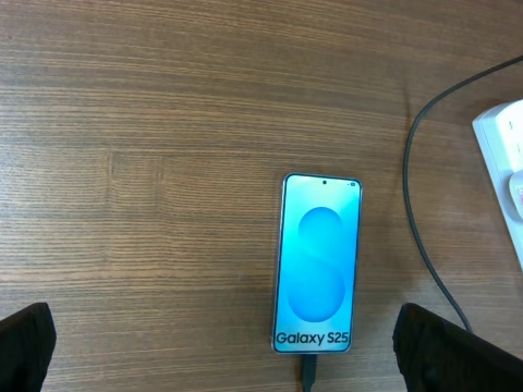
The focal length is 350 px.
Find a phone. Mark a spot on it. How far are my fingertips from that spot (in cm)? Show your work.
Where the fingertips would meet: pixel (224, 322), depth: about 9.5 cm
Phone: pixel (320, 200), depth: about 29.1 cm
Ahead = object depth - fingertip depth = 29.1 - 9.5 = 19.6 cm
Right of the fingertips: about 7.7 cm
Down from the fingertips: about -3.1 cm
Distance = sqrt(ahead^2 + right^2 + down^2) = sqrt(19.6^2 + 7.7^2 + (-3.1)^2) = 21.3 cm
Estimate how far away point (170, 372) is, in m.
0.27
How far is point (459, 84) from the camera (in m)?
0.34
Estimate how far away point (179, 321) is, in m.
0.27
